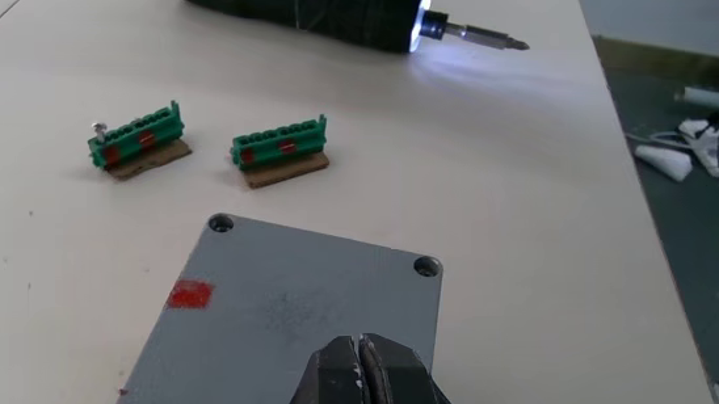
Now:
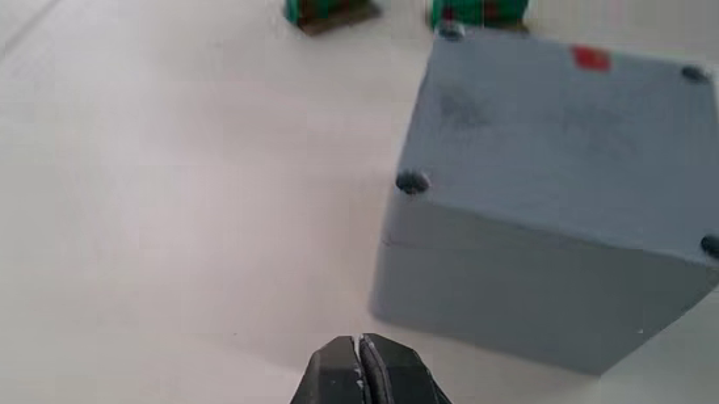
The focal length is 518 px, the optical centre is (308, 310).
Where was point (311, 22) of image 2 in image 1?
[119, 167]
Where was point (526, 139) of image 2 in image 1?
[252, 329]
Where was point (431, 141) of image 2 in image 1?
[158, 341]
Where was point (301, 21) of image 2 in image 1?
[108, 167]
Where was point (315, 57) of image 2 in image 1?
[121, 202]
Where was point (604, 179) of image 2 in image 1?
hidden
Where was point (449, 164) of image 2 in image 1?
[172, 367]
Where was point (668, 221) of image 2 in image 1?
out of view
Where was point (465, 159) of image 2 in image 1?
[188, 358]
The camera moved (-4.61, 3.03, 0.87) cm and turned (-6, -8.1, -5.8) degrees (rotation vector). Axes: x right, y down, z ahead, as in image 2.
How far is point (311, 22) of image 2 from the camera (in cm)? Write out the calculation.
Match in image 1: (119, 167)
Lens distortion: small
Corrected for the turn = (119, 167) rotated by (6, 8.1, 5.8) degrees = (211, 99)
Shift in x = 211 - 311 = -100 px
Pixels from centre = 211 - 308 = -97 px
Depth = (focal length * move right - pixels from centre * move ahead) / shift = (518 * (-4.61) - (-97) * 0.87) / (-100) = (-2387.98 - (-84.39)) / (-100) = -2303.59 / (-100) = 23.0 cm
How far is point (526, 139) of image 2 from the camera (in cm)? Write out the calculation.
Match in image 1: (252, 329)
Lens distortion: small
Corrected for the turn = (252, 329) rotated by (6, 8.1, 5.8) degrees = (326, 273)
Shift in x = 326 - 526 = -200 px
Pixels from centre = 326 - 308 = 18 px
Depth = (focal length * move right - pixels from centre * move ahead) / shift = (518 * (-4.61) - 18 * 0.87) / (-200) = (-2387.98 - 15.66) / (-200) = -2403.64 / (-200) = 12.0 cm
